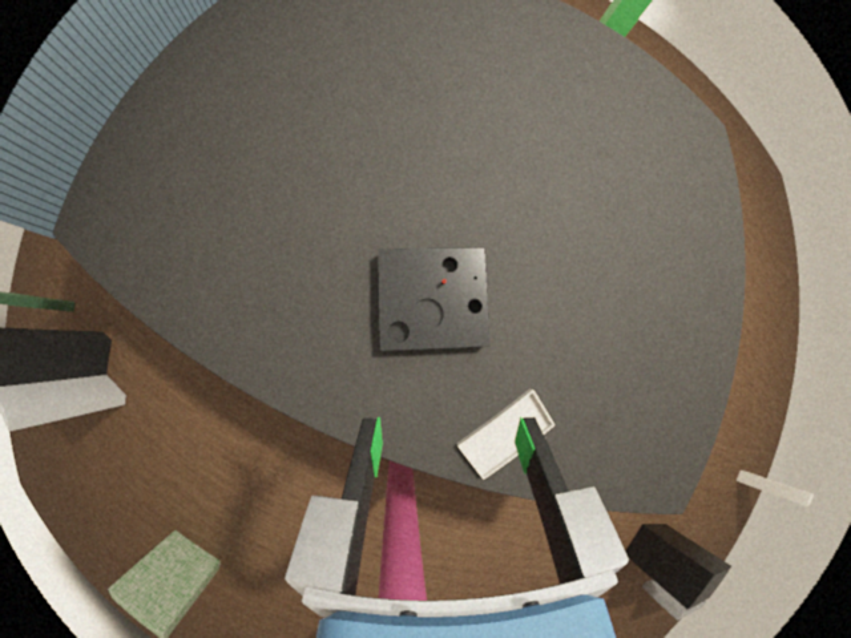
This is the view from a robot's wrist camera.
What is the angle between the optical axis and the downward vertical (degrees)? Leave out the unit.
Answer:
5
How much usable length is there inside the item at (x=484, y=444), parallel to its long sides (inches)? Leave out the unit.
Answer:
4.2
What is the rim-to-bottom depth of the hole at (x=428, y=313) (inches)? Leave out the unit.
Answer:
0.2
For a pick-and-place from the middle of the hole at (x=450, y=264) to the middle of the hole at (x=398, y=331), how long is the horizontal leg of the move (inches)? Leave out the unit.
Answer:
3.6
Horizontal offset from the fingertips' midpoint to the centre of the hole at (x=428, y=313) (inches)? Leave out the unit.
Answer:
2.8
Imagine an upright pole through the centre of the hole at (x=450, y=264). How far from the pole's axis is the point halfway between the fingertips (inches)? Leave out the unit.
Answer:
5.1
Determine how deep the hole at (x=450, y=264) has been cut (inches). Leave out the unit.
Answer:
0.7
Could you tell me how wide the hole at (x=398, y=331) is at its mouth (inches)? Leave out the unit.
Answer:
0.9
